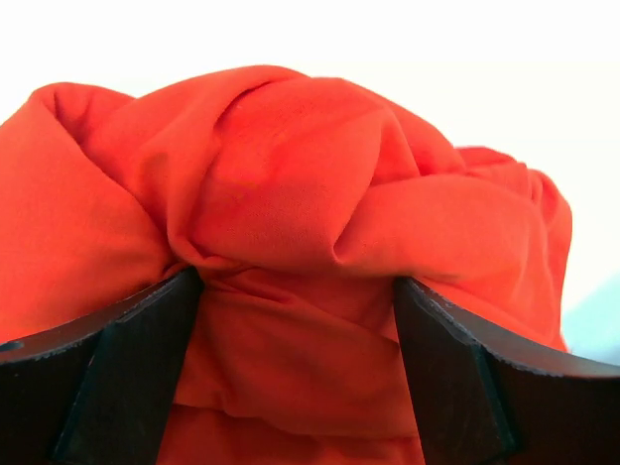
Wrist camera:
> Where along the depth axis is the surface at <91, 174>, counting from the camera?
Its depth is about 120 millimeters.
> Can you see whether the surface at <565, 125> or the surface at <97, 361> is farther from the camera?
Probably the surface at <565, 125>.
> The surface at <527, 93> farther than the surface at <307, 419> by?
117 millimeters more distance.
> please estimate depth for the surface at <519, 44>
Looks like 255 millimeters.
